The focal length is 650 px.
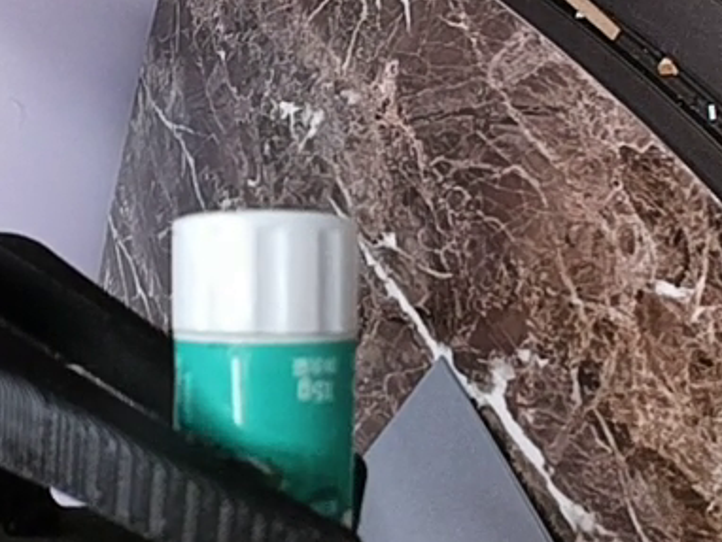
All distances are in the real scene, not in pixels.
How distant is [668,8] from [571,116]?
0.044 m

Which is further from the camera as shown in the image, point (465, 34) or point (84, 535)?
point (465, 34)

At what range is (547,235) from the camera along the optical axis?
19.3 cm

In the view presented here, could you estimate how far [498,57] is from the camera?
0.669 ft

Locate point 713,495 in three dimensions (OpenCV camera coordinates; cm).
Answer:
(9.4, 5.7, 14.6)

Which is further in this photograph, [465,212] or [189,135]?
[189,135]

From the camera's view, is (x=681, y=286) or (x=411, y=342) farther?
(x=411, y=342)

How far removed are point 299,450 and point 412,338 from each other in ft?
0.588

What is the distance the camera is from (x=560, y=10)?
0.596ft

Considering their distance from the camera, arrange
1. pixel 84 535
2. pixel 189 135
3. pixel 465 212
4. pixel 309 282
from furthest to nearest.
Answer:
pixel 189 135, pixel 465 212, pixel 84 535, pixel 309 282

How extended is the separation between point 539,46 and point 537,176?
40 millimetres

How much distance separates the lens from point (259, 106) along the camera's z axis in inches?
13.51

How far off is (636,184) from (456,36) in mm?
88

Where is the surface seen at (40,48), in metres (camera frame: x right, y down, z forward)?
(-0.300, -0.217, 0.541)

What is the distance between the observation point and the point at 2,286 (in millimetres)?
96

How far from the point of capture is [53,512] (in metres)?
0.098

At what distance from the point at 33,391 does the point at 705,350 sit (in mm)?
153

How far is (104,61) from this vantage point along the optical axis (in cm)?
58.6

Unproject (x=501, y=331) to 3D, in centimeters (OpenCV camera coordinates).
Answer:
(4.7, 2.0, 21.0)

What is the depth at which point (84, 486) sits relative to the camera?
5.7 centimetres

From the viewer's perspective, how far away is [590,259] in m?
0.180

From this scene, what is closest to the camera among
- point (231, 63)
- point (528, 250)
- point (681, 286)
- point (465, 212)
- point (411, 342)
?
point (681, 286)

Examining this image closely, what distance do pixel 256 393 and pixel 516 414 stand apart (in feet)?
0.499
